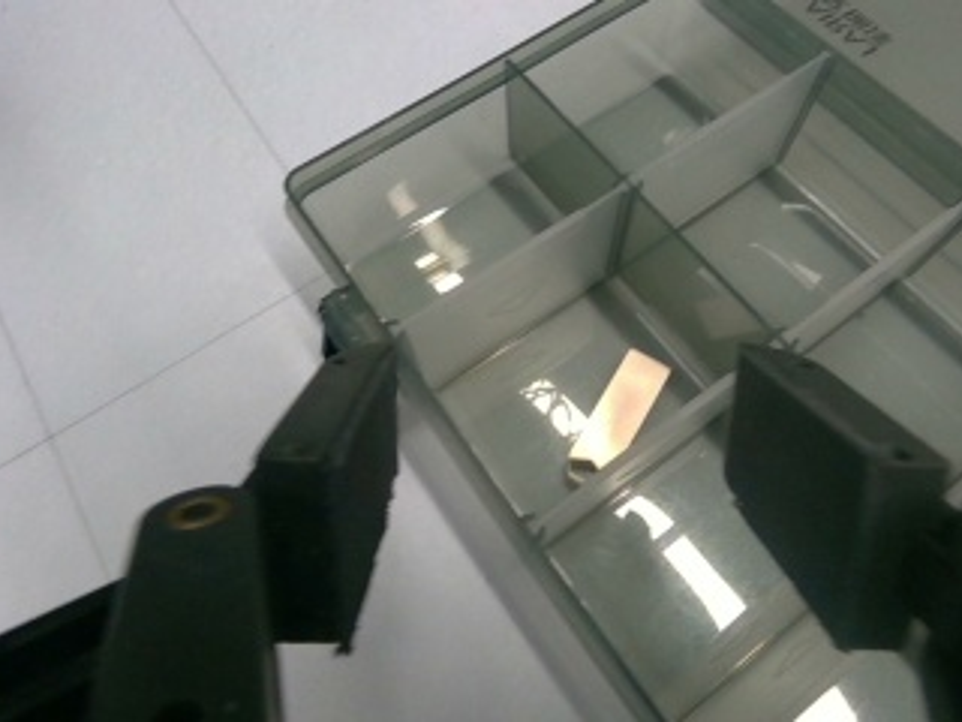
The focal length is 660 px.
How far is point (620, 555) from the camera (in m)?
0.15
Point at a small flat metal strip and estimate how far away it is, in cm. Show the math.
Pixel: (614, 413)
Opposite edges: (590, 467), (649, 359)
Apparent size = √((649 - 590)² + (467 - 359)²) = 123 px
Actual size ≈ 3.2 cm
Distance from the camera = focal length · actual size / apparent size = 660 · 3.2 / 123 = 17.2 cm
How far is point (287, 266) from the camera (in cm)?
19.0
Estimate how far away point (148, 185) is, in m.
0.20
